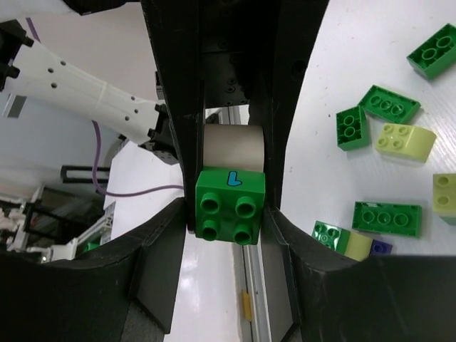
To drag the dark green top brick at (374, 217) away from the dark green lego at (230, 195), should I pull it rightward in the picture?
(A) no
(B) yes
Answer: B
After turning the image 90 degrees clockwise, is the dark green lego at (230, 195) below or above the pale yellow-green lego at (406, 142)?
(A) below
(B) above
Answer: B
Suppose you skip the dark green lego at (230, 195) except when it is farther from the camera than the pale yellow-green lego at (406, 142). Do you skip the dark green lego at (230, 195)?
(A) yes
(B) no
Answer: A
